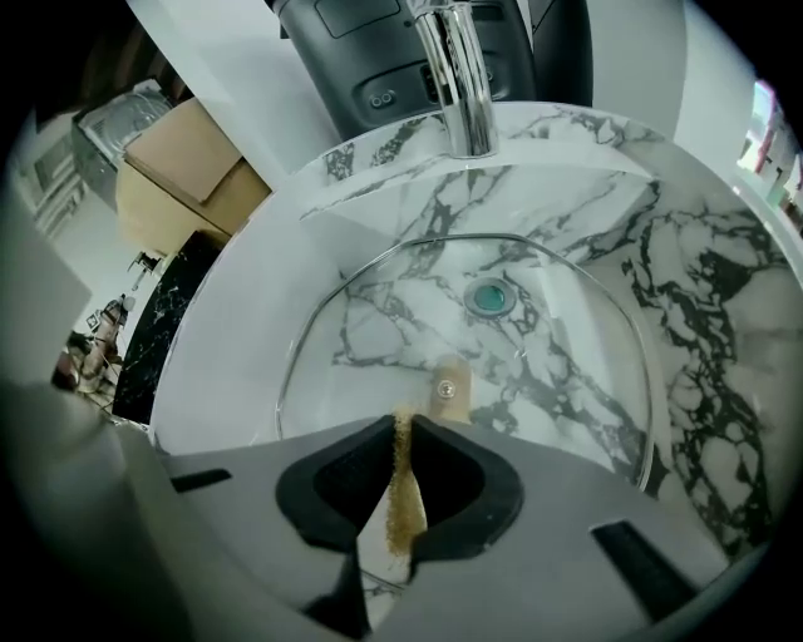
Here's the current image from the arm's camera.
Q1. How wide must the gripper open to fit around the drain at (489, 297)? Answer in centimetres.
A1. 6.1 centimetres

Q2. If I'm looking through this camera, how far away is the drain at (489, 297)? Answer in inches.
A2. 8.2 inches

